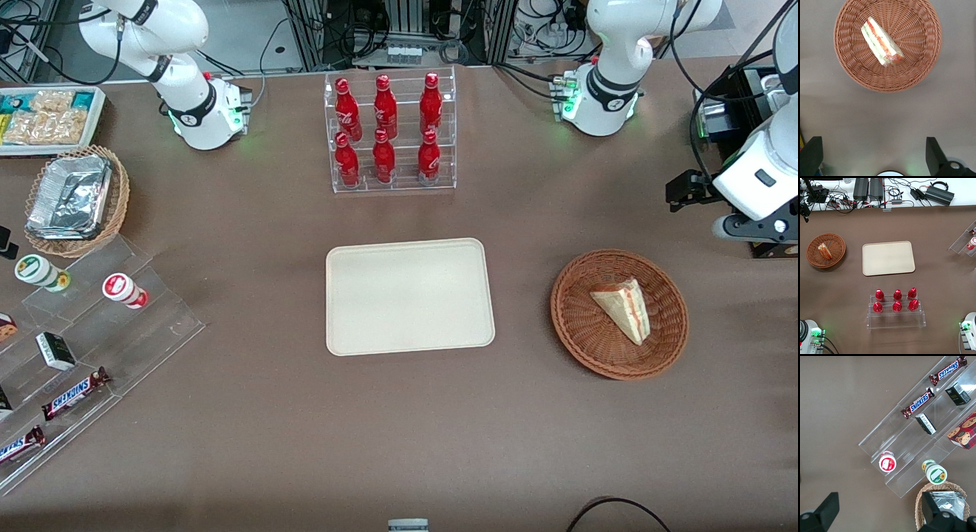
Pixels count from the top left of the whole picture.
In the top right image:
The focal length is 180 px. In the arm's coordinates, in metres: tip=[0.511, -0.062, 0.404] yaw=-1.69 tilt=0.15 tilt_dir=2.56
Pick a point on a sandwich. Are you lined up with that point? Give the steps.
Sandwich: at (881, 41)
Spot straight below the gripper: (892, 62)
Offset right in the picture ≈ -0.023 m
Offset up in the picture ≈ 0.069 m
Picture right, in the arm's axes = (cos(yaw), sin(yaw)) = (cos(-1.69), sin(-1.69)) = (-0.119, -0.993)
Picture up, in the arm's axes = (-sin(yaw), cos(yaw)) = (0.993, -0.119)
Move = offset right * picture right + offset up * picture up = -0.023 * (-0.119, -0.993) + 0.069 * (0.993, -0.119) = (0.071, 0.015) m
New position = tip + move = (0.511, -0.062) + (0.071, 0.015) = (0.582, -0.047) m
Distance to move = sqrt(0.071^2 + 0.015^2) = 0.073 m
Lined up (within 0.02 m)? 0.073 >= 0.02, so no
